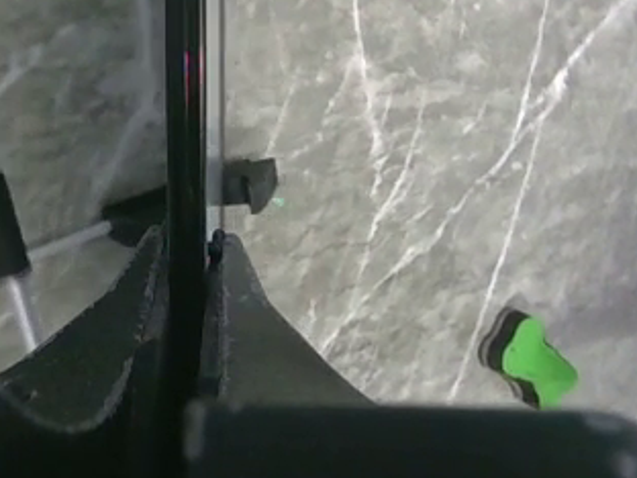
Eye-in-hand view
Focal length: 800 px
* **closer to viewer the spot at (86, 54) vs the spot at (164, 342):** the spot at (164, 342)
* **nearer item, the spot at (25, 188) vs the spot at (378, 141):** the spot at (25, 188)
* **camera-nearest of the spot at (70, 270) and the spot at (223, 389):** the spot at (223, 389)
